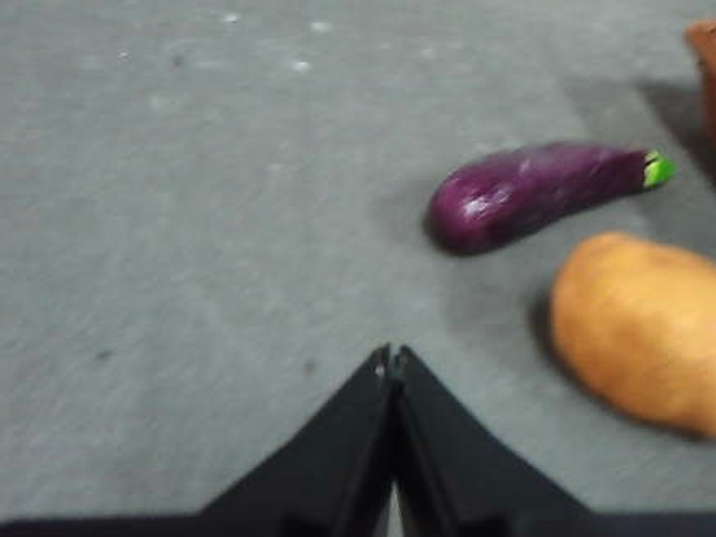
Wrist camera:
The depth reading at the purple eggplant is 33.6 centimetres.
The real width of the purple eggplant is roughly 3.7 centimetres.
